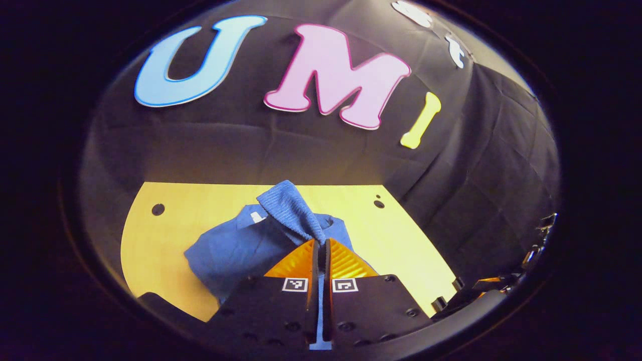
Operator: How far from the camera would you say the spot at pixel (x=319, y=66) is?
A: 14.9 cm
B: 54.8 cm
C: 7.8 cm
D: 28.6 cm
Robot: D
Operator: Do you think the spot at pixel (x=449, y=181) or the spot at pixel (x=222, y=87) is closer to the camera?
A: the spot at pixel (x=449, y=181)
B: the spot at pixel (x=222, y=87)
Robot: B
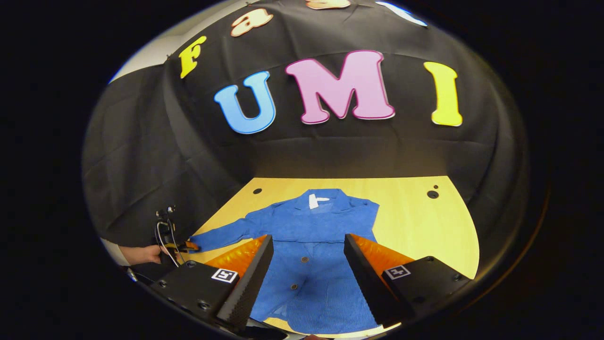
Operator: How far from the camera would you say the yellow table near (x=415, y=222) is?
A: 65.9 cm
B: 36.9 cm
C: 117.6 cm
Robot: B
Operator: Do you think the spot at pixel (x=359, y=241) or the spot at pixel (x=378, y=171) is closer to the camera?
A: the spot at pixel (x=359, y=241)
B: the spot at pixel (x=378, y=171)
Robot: A
